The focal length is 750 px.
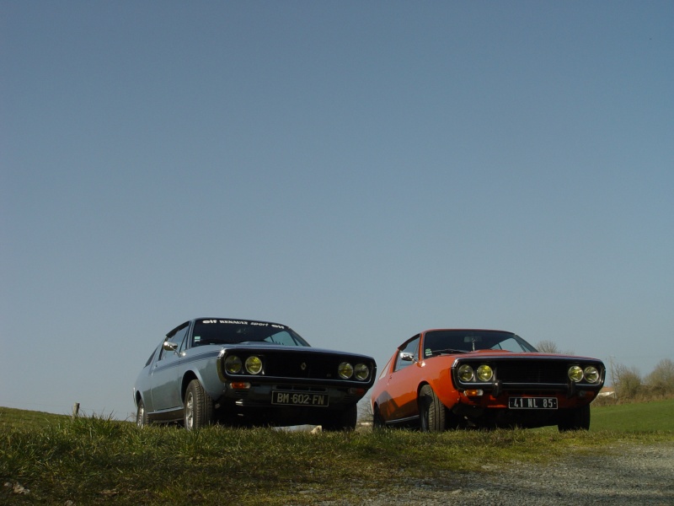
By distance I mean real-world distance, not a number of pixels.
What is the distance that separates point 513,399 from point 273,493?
470cm

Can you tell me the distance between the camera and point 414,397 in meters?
9.62

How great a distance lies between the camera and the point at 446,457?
6.29 metres

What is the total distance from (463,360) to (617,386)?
56.9 m

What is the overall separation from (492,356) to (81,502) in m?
5.50

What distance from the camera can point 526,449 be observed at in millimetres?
7027

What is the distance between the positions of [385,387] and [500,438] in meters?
3.83

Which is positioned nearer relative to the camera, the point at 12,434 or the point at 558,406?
the point at 12,434

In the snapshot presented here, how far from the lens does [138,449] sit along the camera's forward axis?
5742 mm

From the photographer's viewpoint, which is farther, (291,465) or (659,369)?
(659,369)

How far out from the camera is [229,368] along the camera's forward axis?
7.84 meters

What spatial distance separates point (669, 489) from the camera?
194 inches

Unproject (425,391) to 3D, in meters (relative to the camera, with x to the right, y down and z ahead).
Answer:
(1.08, 1.71, 9.30)

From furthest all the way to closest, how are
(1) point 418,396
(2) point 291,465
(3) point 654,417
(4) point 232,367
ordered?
(3) point 654,417 → (1) point 418,396 → (4) point 232,367 → (2) point 291,465

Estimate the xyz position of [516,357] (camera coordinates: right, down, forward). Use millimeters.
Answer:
(2051, 1192, 8648)

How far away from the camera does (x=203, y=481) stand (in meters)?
4.69

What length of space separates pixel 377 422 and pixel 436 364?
108 inches

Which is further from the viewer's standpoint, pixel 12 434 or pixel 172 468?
pixel 12 434

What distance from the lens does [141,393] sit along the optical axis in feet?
36.0

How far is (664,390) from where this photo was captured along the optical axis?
191 ft

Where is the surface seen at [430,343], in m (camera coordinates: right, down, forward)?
(1.26, 1.22, 10.15)

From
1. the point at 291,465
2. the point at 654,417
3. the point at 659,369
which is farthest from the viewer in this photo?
the point at 659,369

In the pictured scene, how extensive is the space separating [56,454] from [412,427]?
570cm
